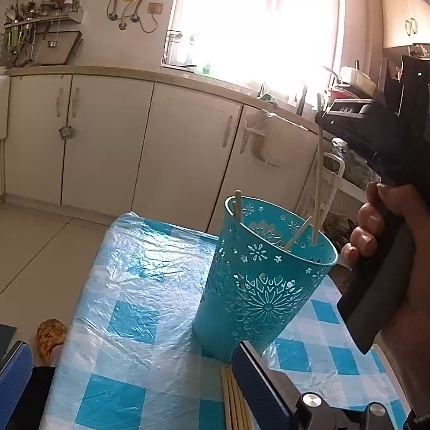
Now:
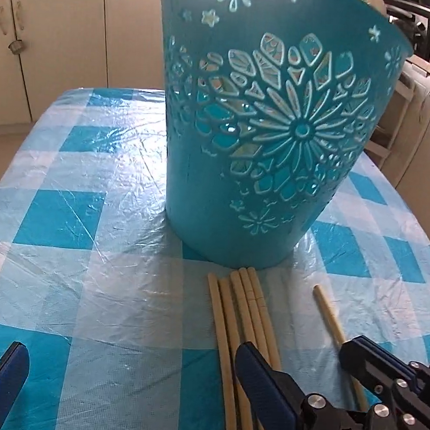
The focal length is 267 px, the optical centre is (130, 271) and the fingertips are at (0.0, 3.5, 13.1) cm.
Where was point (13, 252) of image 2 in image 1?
[107, 338]
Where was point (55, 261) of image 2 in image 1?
[133, 347]
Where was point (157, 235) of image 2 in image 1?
[188, 341]
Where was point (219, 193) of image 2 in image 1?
[227, 327]
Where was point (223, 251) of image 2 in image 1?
[223, 353]
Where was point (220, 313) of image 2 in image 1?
[226, 384]
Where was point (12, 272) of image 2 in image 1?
[108, 349]
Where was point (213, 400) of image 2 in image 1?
[219, 423]
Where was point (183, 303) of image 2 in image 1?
[201, 377]
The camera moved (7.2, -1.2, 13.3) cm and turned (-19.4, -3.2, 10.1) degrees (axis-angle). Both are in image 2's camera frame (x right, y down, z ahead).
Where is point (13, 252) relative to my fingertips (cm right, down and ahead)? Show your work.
In image 1: (107, 338)
Lens distortion: too large to triangulate
Depth by eye ≈ 16.1 cm
Right of the camera ≈ -7.6 cm
Down from the camera ≈ -1.2 cm
From the fingertips = (right, down, depth) - fingertips = (-7.6, -1.2, 16.1) - (0.0, 3.5, 13.1) = (-7.6, -4.7, 3.0) cm
Between the fingers? no
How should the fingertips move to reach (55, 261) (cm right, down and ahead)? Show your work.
In image 1: (133, 347)
Lens distortion: small
With the camera's turn undone = (133, 347) rotated by (19.4, 3.2, -10.1) degrees = (153, 252)
Shift in x = 153 - 55 = 98 px
Pixels from centre = 153 - 130 = 23 px
Depth = (focal length × move right - pixels from centre × move ahead) / shift = (267 × 7.2 - 23 × 13.3) / 98 = (1922.4 - 305.9) / 98 = 1616.5 / 98 = 16.5 cm
Right of the camera ≈ -4.8 cm
Down from the camera ≈ -0.6 cm
From the fingertips = (right, down, depth) - fingertips = (-4.8, -0.6, 16.5) - (0.0, 3.5, 13.1) = (-4.8, -4.1, 3.4) cm
Between the fingers? no
